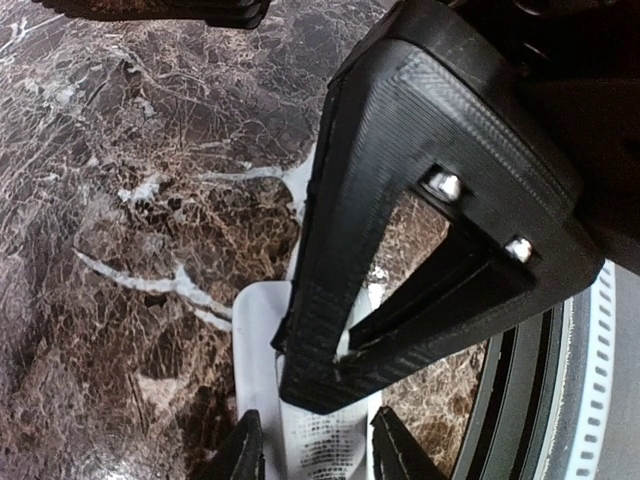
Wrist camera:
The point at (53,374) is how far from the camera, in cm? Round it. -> about 10 centimetres
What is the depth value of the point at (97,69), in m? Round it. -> about 0.15 metres
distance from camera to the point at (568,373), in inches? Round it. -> about 6 inches
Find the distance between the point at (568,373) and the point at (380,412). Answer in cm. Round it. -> about 14 centimetres
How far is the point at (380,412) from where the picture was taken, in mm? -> about 87 millimetres
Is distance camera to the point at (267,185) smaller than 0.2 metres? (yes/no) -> yes
